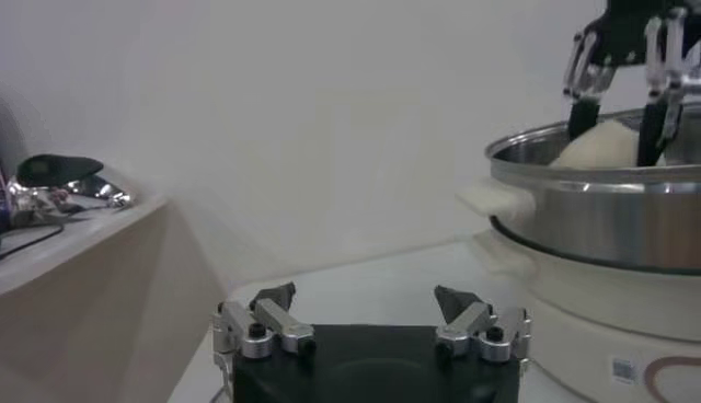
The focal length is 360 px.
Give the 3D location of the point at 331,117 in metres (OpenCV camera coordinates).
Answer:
(-0.036, -0.148, 0.629)

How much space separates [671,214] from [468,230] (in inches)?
18.27

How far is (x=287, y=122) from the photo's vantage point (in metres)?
0.631

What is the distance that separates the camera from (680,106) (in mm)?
249

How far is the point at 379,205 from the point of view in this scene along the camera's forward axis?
674 mm

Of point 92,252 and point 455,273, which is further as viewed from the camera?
point 92,252

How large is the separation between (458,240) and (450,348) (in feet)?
1.834

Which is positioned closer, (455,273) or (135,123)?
(455,273)

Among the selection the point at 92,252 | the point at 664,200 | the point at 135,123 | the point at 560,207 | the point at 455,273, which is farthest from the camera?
the point at 92,252

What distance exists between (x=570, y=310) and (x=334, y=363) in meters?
0.249

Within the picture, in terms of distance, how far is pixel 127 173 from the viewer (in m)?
0.655

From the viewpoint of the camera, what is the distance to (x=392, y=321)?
0.498m

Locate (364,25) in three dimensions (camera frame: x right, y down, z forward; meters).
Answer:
(0.020, -0.289, 0.587)

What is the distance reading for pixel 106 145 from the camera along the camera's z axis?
0.641 metres

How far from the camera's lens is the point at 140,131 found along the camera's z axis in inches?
24.97

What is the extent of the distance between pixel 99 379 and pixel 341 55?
0.841 metres

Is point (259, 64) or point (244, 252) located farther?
point (244, 252)

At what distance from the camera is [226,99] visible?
2.033 ft

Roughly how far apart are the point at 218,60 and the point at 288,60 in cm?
11.8

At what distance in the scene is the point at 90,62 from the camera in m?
0.602

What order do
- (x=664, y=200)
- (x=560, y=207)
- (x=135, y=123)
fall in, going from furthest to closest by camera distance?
(x=135, y=123), (x=560, y=207), (x=664, y=200)

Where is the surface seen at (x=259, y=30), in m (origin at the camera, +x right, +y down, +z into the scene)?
(-0.153, -0.283, 0.589)

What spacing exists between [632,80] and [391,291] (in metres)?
0.549
